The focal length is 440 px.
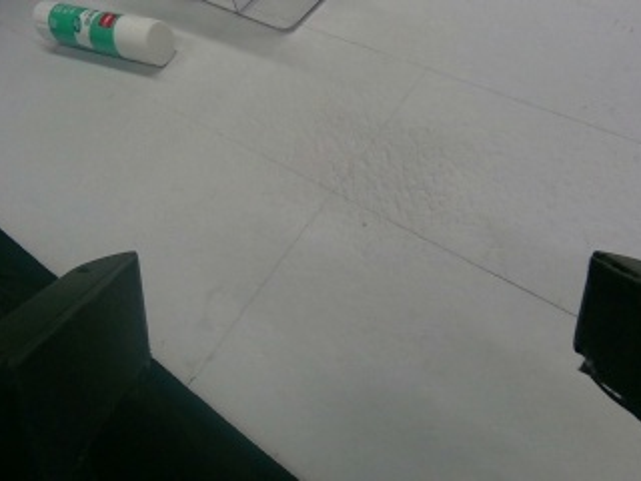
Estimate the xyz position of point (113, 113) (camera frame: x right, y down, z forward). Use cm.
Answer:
(-12.6, -7.7, 26.2)

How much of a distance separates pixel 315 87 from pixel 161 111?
0.303 ft

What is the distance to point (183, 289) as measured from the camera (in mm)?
203

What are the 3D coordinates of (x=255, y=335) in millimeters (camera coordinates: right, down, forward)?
(-28, 41, 188)

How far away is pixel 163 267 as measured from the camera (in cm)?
20.9

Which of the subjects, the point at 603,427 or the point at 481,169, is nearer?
the point at 603,427

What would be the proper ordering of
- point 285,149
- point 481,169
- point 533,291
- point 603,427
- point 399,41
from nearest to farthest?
point 603,427 → point 533,291 → point 481,169 → point 285,149 → point 399,41

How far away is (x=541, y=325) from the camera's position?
0.565ft

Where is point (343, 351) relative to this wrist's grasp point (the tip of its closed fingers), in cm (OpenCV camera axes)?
(0.1, 3.9, 6.7)

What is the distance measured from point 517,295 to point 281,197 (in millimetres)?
116

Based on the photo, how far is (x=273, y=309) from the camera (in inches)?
7.55

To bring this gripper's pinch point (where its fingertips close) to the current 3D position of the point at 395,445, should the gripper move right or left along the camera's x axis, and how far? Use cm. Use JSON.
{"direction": "right", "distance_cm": 1.9}

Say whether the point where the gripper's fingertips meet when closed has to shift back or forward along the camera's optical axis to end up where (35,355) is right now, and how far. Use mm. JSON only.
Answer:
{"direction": "back", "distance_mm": 54}

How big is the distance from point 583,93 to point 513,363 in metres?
0.14

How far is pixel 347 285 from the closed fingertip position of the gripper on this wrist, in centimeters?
8.0

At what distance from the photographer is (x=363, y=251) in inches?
7.78

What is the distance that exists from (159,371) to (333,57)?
0.636ft

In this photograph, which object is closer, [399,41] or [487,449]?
[487,449]

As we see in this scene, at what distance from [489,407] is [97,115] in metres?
0.26

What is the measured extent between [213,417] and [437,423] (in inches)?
3.47

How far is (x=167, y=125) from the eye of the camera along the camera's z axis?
0.25 meters

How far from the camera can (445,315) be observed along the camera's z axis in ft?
0.59

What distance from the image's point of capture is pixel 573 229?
0.615 feet

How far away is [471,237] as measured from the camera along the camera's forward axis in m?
0.19

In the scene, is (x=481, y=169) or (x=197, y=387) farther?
(x=481, y=169)

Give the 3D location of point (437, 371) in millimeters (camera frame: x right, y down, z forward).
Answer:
(46, 51, 170)

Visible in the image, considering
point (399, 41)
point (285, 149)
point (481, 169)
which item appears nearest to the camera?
point (481, 169)
